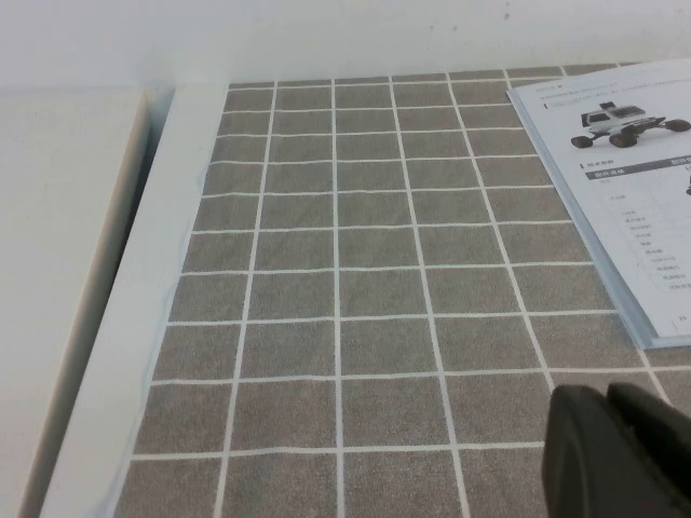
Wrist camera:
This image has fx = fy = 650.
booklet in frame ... 1.
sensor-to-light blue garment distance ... Light blue garment not visible.
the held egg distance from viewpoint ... No held egg in view.
